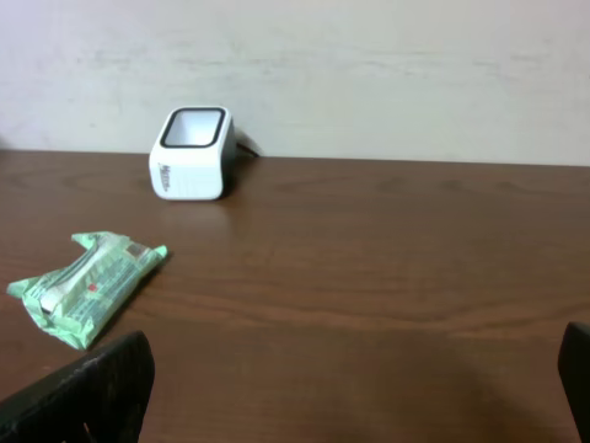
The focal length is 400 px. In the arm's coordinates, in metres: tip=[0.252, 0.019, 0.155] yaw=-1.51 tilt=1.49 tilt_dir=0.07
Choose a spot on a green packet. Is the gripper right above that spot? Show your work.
Green packet: at (73, 297)
Spot straight below the gripper: below the picture
Gap right in the picture ≈ -0.210 m
Gap up in the picture ≈ 0.162 m
Picture right, in the arm's axes = (cos(yaw), sin(yaw)) = (cos(-1.51), sin(-1.51)) = (0.061, -0.998)
Picture up, in the arm's axes = (-sin(yaw), cos(yaw)) = (0.998, 0.061)
Move = gap right × picture right + gap up × picture up = -0.210 × (0.061, -0.998) + 0.162 × (0.998, 0.061) = (0.149, 0.219) m
Goal = tip + move = (0.252, 0.019) + (0.149, 0.219) = (0.401, 0.238) m
Length of the move = √(0.149² + 0.219²) = 0.265 m
Lined up (within 0.02 m)? 0.265 ≥ 0.02, so no
